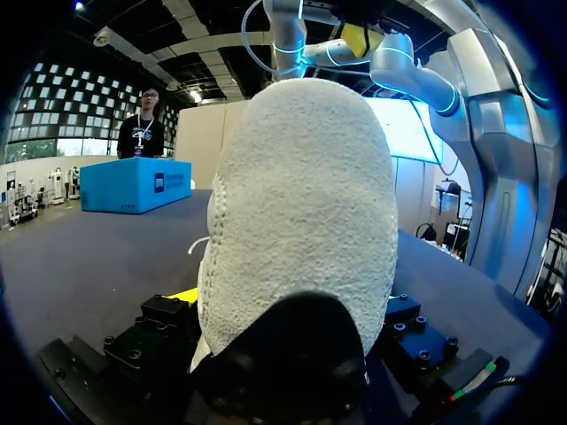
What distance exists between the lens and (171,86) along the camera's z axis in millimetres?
4165

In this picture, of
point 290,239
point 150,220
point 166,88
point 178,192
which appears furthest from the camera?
point 166,88

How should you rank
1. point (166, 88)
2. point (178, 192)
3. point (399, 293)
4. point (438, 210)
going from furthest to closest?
point (166, 88) → point (438, 210) → point (178, 192) → point (399, 293)

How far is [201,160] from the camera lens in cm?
235.4

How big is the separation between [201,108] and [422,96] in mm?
2703

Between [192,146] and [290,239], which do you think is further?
[192,146]

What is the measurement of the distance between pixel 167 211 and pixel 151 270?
12.51 inches

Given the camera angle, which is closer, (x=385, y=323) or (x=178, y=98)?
(x=385, y=323)

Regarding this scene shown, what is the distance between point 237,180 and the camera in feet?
0.170

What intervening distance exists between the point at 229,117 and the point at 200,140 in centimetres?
50.9

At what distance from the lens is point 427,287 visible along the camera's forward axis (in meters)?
0.151

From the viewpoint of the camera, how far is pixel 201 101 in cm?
480.6

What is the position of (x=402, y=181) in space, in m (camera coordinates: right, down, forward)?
(1.614, -0.478, 2.101)

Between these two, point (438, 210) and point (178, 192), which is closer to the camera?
point (178, 192)

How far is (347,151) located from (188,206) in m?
0.526

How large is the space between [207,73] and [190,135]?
3495 mm

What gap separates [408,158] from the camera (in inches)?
58.50

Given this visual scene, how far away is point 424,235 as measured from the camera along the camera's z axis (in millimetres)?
2019

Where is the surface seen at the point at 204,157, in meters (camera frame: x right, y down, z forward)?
(-1.073, -0.824, 2.340)

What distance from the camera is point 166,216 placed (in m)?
0.369

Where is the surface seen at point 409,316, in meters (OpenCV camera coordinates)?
(0.058, 0.046, 0.062)

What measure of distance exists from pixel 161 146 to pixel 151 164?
1.419m

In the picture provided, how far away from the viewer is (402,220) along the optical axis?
221.6 cm
